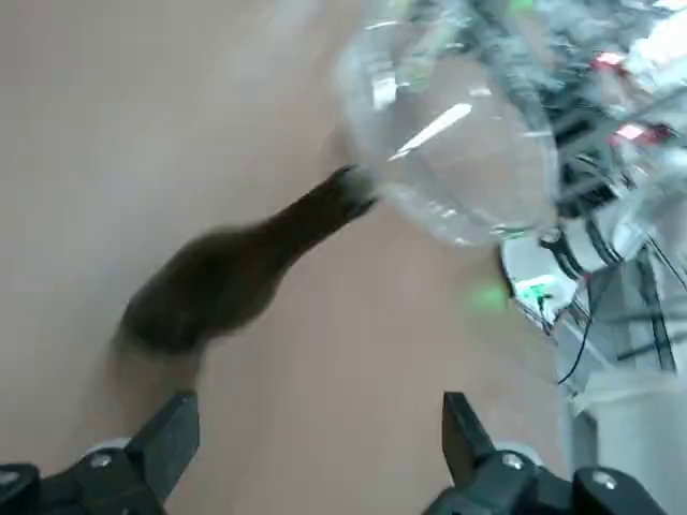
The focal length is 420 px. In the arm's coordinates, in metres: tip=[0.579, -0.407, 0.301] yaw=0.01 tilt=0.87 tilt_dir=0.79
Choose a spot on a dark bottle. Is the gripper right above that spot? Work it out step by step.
Dark bottle: at (218, 283)
Where the gripper would land: (120, 432)
Offset right in the image ≈ 0.010 m
Offset up in the image ≈ 0.097 m
Image right, in the arm's axes = (cos(yaw), sin(yaw)) = (cos(0.01), sin(0.01)) = (1.000, 0.010)
Image up, in the arm's axes = (-sin(yaw), cos(yaw)) = (-0.010, 1.000)
Move = offset right × image right + offset up × image up = 0.010 × (1.000, 0.010) + 0.097 × (-0.010, 1.000) = (0.009, 0.097) m
Target = tip + move = (0.579, -0.407) + (0.009, 0.097) = (0.588, -0.310) m
Distance to move = √(0.009² + 0.097²) = 0.097 m
Lined up (within 0.02 m)? 0.097 ≥ 0.02, so no
